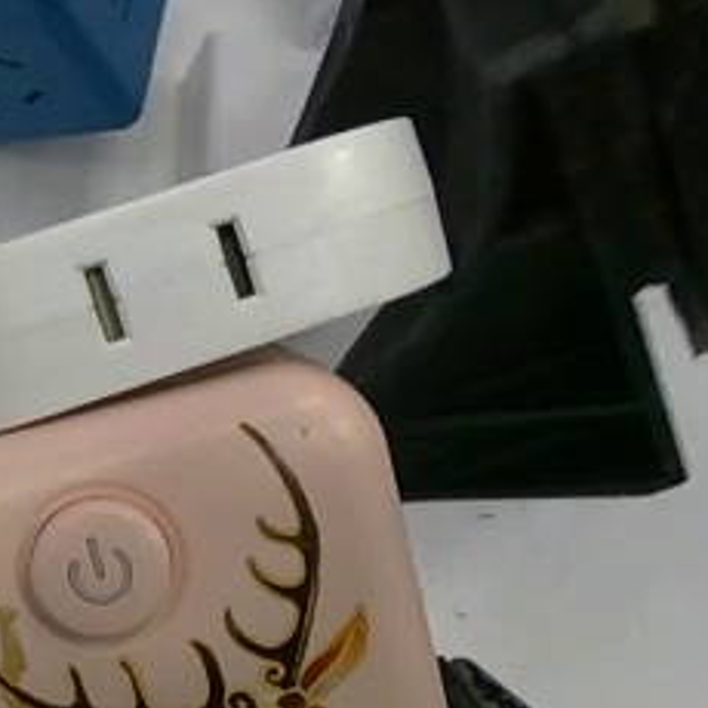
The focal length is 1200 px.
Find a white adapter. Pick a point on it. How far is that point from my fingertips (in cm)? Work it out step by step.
Where the fingertips would meet: at (184, 673), depth ≈ 14.8 cm
White adapter: at (63, 318), depth ≈ 10.9 cm
Forward = object depth - fingertip depth = 10.9 - 14.8 = -3.9 cm
Right of the fingertips ≈ -0.9 cm
Down from the fingertips ≈ -3.9 cm
Distance = √(forward² + right² + down²) = √((-3.9)² + (-0.9)² + (-3.9)²) = 5.6 cm
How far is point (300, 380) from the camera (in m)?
0.11
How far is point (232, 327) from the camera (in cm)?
11.0
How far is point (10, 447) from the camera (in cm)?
10.9
